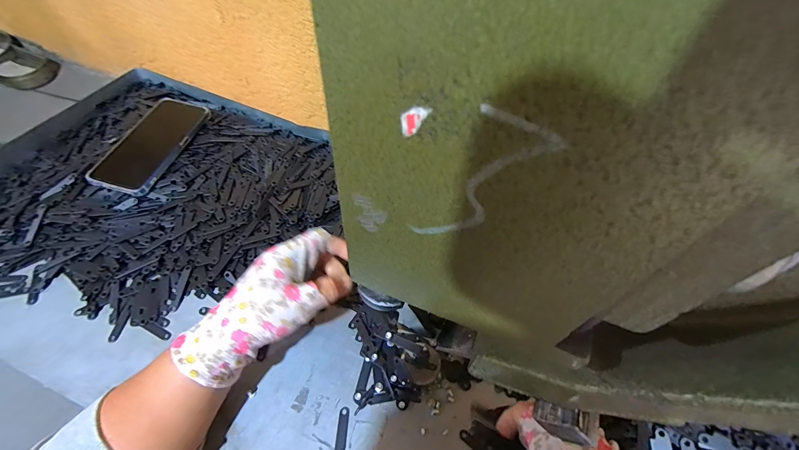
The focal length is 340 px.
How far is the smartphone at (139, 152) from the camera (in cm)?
45.8
